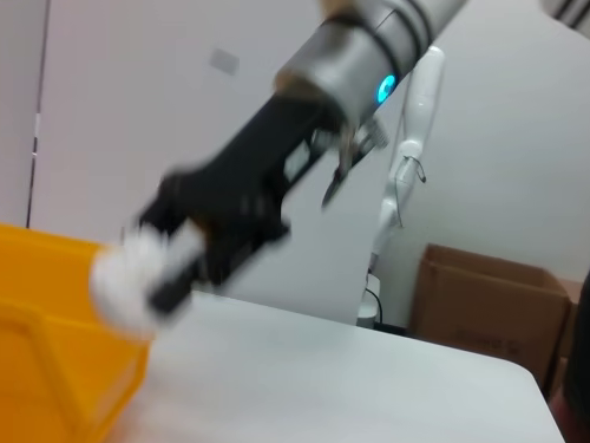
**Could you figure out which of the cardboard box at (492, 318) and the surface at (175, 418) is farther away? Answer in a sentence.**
In this photo, of the cardboard box at (492, 318) and the surface at (175, 418), the more distant one is the cardboard box at (492, 318).

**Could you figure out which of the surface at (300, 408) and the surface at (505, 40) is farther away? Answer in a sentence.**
In this photo, of the surface at (300, 408) and the surface at (505, 40), the more distant one is the surface at (505, 40).

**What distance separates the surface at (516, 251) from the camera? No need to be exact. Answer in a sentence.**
The camera sees the surface at (516, 251) at a depth of 272 cm.

